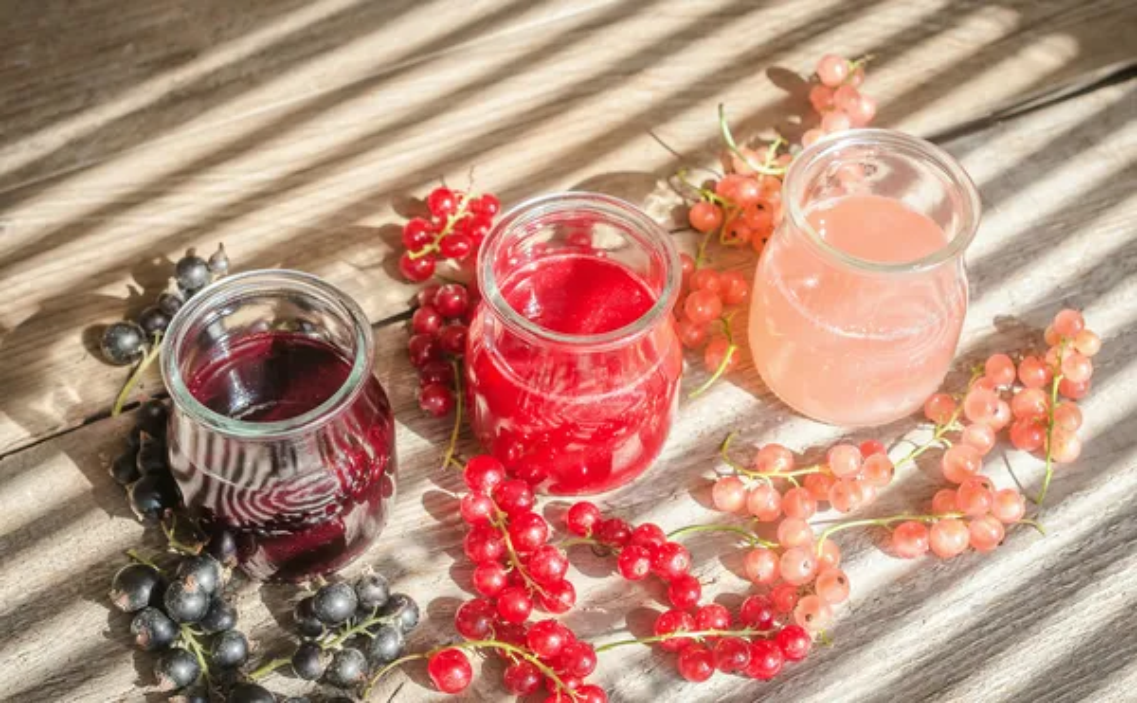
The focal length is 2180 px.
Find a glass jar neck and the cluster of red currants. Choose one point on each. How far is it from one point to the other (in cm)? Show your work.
Glass jar neck: pixel (262, 317), depth ≈ 60.7 cm
Cluster of red currants: pixel (686, 614), depth ≈ 61.9 cm
Difference across the image ≈ 14.6 cm
Depth difference = 61.9 - 60.7 = 1.2 cm
Straight-line distance = sqrt(difference across the image^2 + depth difference^2) = sqrt(14.6^2 + 1.2^2) = 14.6 cm
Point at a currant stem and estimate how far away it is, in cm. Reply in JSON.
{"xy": [686, 635], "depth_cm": 61.0}
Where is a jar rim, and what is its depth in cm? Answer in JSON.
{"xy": [247, 290], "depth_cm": 60.0}
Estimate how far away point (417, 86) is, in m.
0.72
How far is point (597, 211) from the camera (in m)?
0.63
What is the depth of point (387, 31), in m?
0.74
